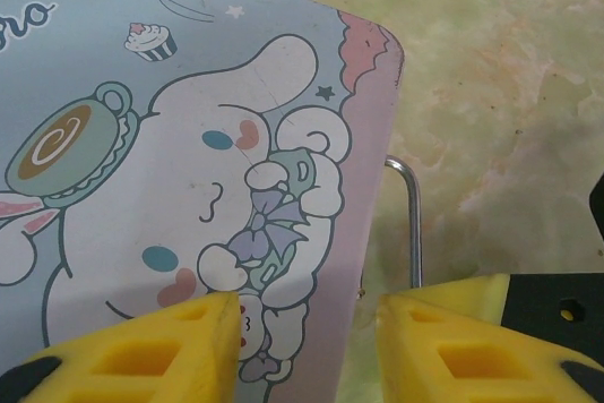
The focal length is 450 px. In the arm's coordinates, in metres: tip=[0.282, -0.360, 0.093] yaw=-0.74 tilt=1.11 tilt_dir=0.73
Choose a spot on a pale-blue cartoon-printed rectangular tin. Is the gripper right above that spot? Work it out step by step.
Pale-blue cartoon-printed rectangular tin: at (110, 161)
Going straight down, the gripper lands at: (299, 298)
Offset right in the picture ≈ -0.050 m
Offset up in the picture ≈ 0.031 m
Picture right, in the arm's axes = (cos(yaw), sin(yaw)) = (cos(-0.74), sin(-0.74)) = (0.738, -0.674)
Picture up, in the arm's axes = (-sin(yaw), cos(yaw)) = (0.674, 0.738)
Move = offset right × picture right + offset up × picture up = -0.050 × (0.738, -0.674) + 0.031 × (0.674, 0.738) = (-0.016, 0.057) m
Target = tip + move = (0.282, -0.360) + (-0.016, 0.057) = (0.266, -0.303) m
Length of the move = √((-0.016)² + 0.057²) = 0.059 m
Lined up (within 0.02 m)? 0.059 ≥ 0.02, so no
